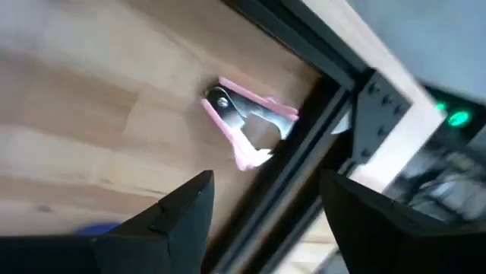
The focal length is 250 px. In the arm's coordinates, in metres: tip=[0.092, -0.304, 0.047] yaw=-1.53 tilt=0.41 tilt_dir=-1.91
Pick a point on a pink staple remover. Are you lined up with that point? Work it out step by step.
Pink staple remover: at (238, 101)
Going straight down, the gripper lands at: (238, 136)
Offset right in the image: about 0.002 m
Offset up in the image: about 0.020 m
Image right, in the arm's axes = (cos(yaw), sin(yaw)) = (cos(-1.53), sin(-1.53)) = (0.041, -0.999)
Image up, in the arm's axes = (-sin(yaw), cos(yaw)) = (0.999, 0.041)
Move = offset right * image right + offset up * image up = 0.002 * (0.041, -0.999) + 0.020 * (0.999, 0.041) = (0.020, -0.001) m
New position = tip + move = (0.092, -0.304) + (0.020, -0.001) = (0.112, -0.305) m
Length of the move = sqrt(0.020^2 + (-0.001)^2) = 0.02002 m
Lined up (within 0.02 m)? 0.02002 >= 0.02, so no
